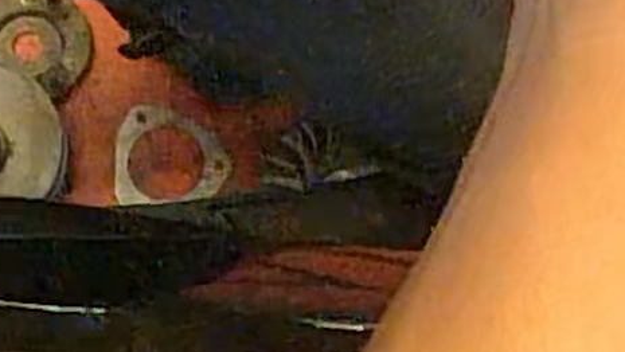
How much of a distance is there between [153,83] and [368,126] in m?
0.32

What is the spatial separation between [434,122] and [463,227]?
0.41 metres

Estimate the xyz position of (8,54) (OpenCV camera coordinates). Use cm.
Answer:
(-27.1, -10.9, 88.1)

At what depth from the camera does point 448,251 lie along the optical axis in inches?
7.88

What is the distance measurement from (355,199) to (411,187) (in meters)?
0.04

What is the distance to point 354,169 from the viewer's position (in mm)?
633

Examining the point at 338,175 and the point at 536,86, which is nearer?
the point at 536,86

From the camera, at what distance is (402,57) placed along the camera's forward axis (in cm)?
61.2

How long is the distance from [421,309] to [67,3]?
77.6 centimetres

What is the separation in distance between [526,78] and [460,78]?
39.6 centimetres

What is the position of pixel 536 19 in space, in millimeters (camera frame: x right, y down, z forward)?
(44, -31, 203)

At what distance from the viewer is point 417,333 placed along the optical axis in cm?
19.6

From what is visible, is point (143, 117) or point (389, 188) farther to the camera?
point (143, 117)

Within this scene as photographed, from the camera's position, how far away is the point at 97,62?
0.89 metres

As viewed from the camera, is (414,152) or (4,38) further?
(4,38)

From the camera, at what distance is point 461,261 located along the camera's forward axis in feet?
0.64

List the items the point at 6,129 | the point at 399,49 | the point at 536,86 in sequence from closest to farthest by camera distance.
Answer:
the point at 536,86 < the point at 399,49 < the point at 6,129

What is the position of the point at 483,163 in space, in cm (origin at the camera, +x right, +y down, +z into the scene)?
(3.4, -0.3, 20.6)

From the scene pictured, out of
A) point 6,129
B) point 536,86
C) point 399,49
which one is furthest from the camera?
point 6,129

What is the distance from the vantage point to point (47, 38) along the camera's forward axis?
0.90 meters

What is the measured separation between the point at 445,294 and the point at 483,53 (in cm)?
40.5

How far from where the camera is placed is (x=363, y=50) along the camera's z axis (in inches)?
24.59

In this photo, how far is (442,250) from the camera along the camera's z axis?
0.20 metres
